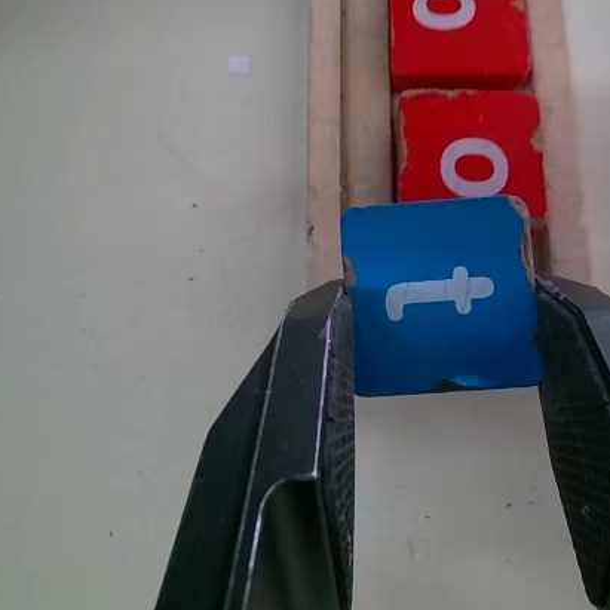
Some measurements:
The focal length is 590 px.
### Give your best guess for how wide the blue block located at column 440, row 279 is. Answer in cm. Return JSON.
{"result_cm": 2.9}

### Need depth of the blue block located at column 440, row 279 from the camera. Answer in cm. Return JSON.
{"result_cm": 9.4}

